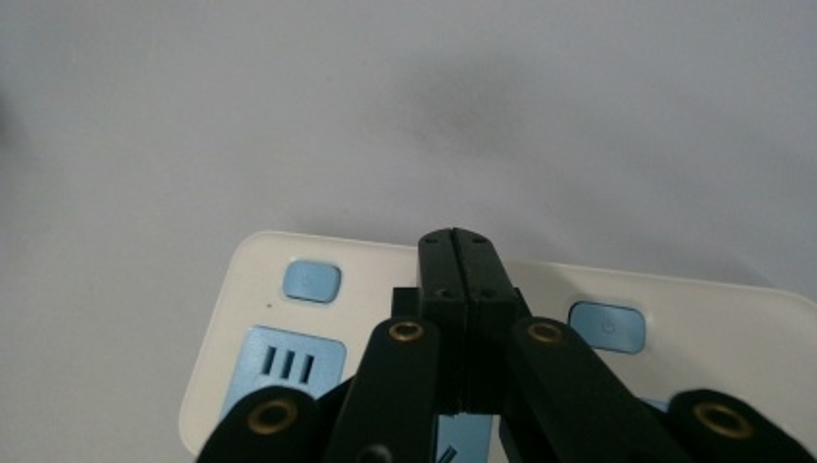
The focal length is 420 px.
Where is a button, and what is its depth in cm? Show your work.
Position in the image: (611, 326)
Endpoints: (604, 347), (610, 305)
Size in pixels = sqrt((610 - 604)^2 + (347 - 305)^2) = 42 px
Physical size ≈ 1.1 cm
Depth = focal length * physical size / size in pixels = 420 * 1.1 / 42 = 11.0 cm
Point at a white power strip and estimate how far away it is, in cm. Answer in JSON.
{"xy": [731, 344], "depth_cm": 9.8}
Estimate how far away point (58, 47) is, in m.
0.267
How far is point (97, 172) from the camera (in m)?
0.215
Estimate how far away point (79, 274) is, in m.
0.193
